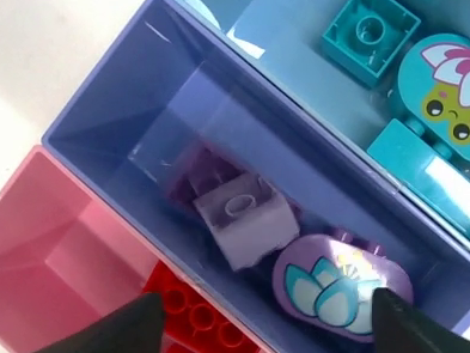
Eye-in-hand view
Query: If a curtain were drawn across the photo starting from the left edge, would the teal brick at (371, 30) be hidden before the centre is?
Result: no
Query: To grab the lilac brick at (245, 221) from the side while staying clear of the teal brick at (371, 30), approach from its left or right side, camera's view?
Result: left
